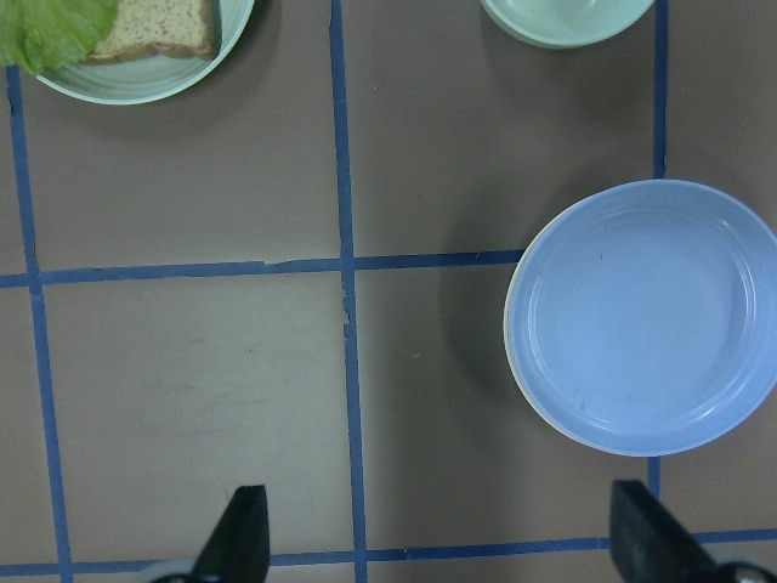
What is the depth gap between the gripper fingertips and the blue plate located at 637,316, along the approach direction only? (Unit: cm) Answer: 28.0 cm.
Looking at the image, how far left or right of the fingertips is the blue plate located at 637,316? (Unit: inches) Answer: 7.1 in right.
